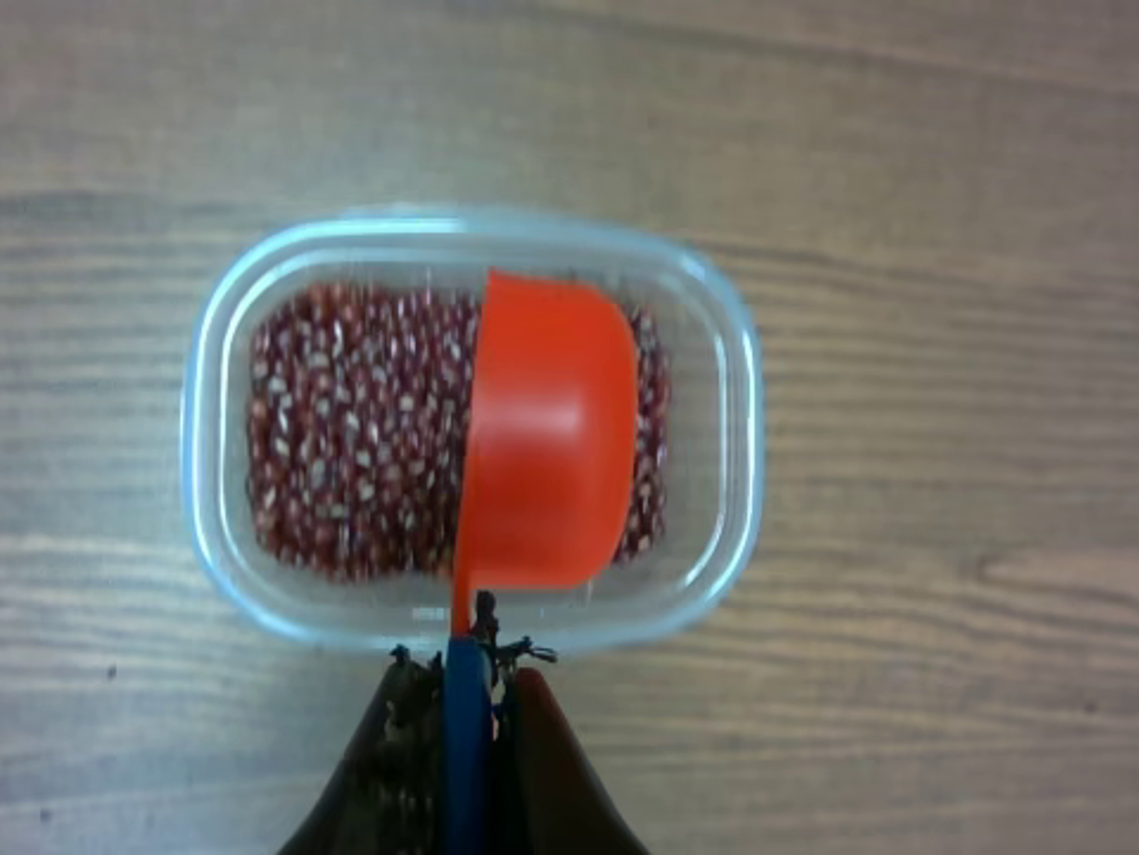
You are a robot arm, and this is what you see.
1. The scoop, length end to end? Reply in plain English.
Roughly 55 mm at its longest.
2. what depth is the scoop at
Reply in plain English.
Its depth is about 129 mm.
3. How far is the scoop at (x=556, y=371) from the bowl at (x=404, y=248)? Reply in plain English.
Somewhere around 98 mm.
